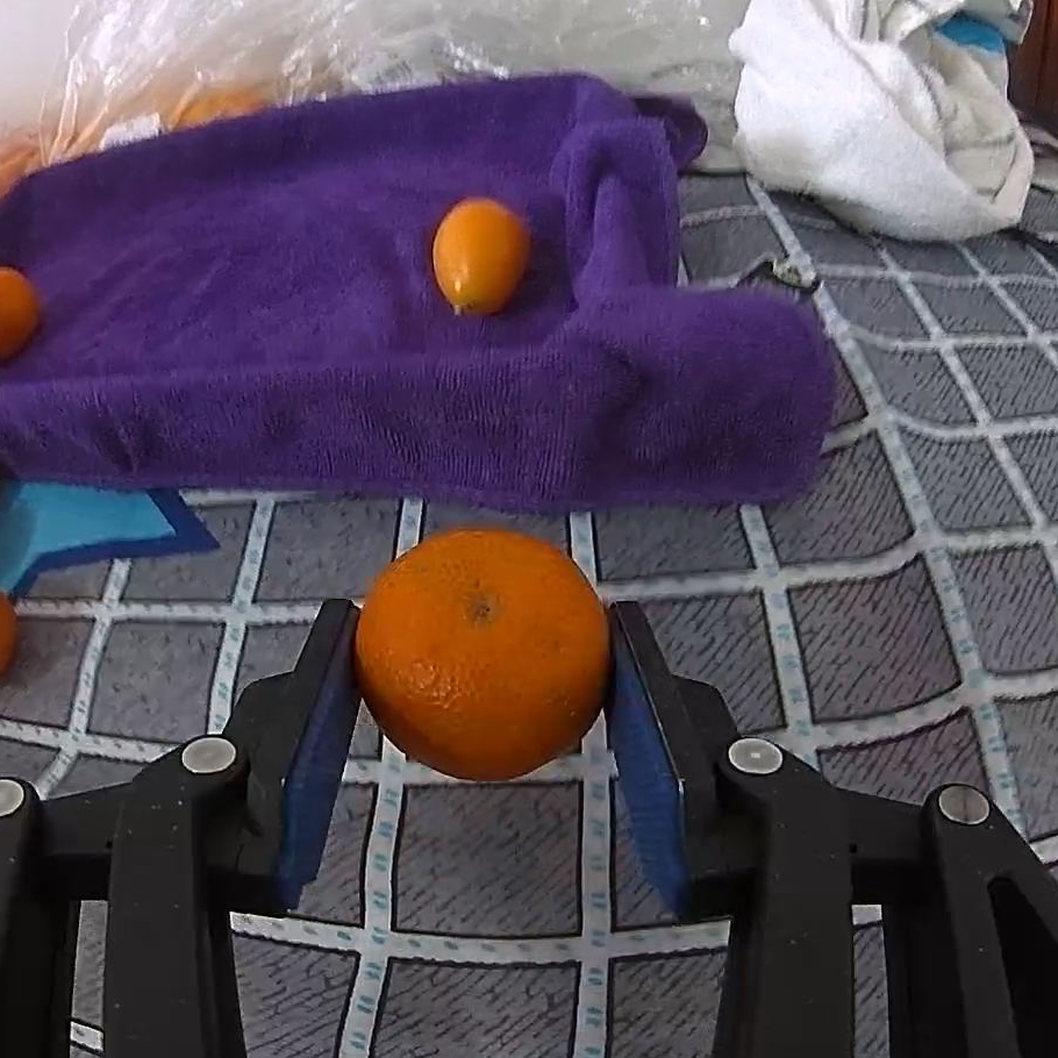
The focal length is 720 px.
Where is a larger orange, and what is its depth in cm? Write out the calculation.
Pixel: (483, 635)
Opposite edges: (355, 654), (609, 654)
Size in the image = 609 - 355 = 254 px
True size ≈ 3.8 cm
Depth = focal length · true size / size in the image = 720 · 3.8 / 254 = 10.8 cm
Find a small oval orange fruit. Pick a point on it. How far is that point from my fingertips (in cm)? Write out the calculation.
Where the fingertips would meet: pixel (486, 636), depth ≈ 12.9 cm
Small oval orange fruit: pixel (483, 247), depth ≈ 21.7 cm
Forward = object depth - fingertip depth = 21.7 - 12.9 = 8.8 cm
Right of the fingertips ≈ 0.0 cm
Down from the fingertips ≈ -9.6 cm
Distance = √(forward² + right² + down²) = √(8.8² + 0.0² + (-9.6)²) = 13.0 cm
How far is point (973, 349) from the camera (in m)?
0.19
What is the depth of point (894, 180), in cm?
21.3
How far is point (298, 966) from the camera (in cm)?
10.8
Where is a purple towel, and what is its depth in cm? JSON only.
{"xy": [244, 315], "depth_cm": 25.2}
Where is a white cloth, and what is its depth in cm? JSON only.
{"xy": [864, 111], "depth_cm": 20.9}
